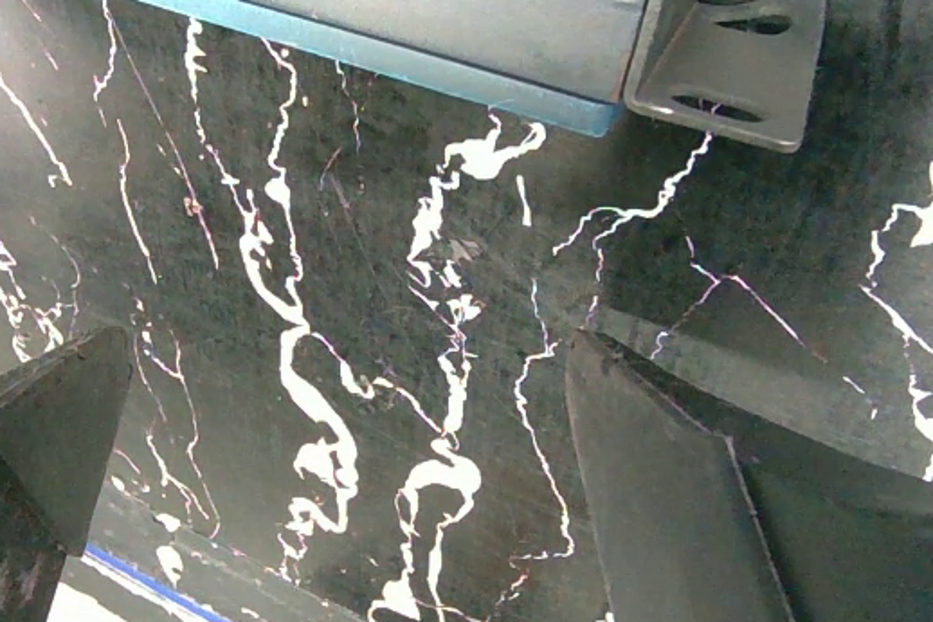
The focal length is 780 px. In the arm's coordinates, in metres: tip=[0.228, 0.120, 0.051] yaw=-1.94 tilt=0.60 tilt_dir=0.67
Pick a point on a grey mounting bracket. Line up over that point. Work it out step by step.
Grey mounting bracket: at (721, 60)
Going straight down, the gripper lands at: (432, 247)
Gap right in the picture: about 0.053 m
Gap up in the picture: about 0.061 m
Picture right, in the arm's axes = (cos(yaw), sin(yaw)) = (cos(-1.94), sin(-1.94)) = (-0.361, -0.933)
Picture up, in the arm's axes = (-sin(yaw), cos(yaw)) = (0.933, -0.361)
Move = gap right * picture right + gap up * picture up = 0.053 * (-0.361, -0.933) + 0.061 * (0.933, -0.361) = (0.038, -0.071) m
Target = tip + move = (0.228, 0.120) + (0.038, -0.071) = (0.266, 0.049) m
Distance to move = sqrt(0.038^2 + (-0.071)^2) = 0.081 m
Lined up to begin with (within 0.02 m)? 0.081 >= 0.02, so no
